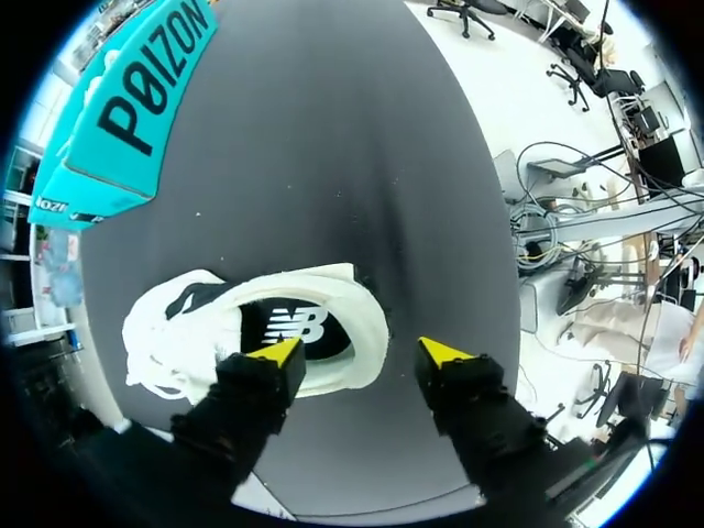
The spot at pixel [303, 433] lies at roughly 8.2 inches from the camera.
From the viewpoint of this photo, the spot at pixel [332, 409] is 8.3 inches away.
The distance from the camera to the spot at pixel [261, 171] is 8.4 inches.
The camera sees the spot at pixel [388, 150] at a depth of 8.8 inches.
